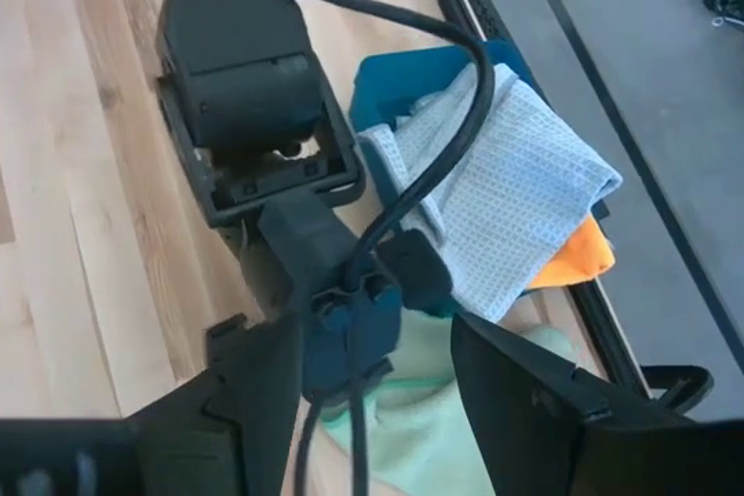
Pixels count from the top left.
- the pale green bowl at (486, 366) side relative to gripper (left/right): pale green bowl not visible
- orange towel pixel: (577, 255)
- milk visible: false
